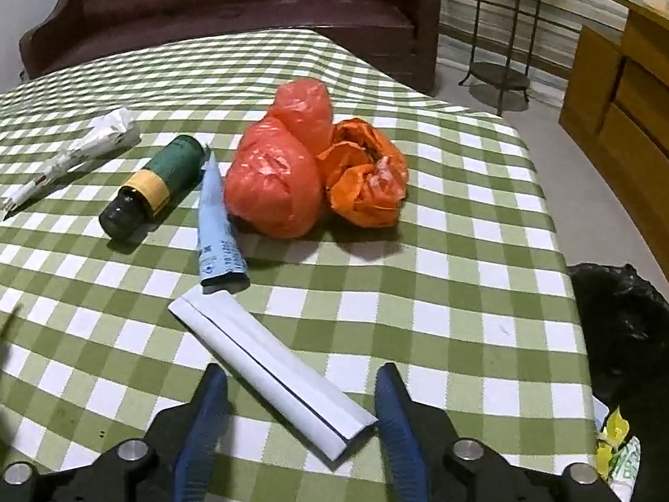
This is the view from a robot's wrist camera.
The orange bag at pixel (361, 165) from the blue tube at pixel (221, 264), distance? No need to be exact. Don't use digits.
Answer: Seven centimetres
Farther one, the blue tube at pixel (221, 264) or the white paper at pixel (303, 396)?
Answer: The blue tube
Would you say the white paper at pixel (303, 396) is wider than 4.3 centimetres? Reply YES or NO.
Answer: NO
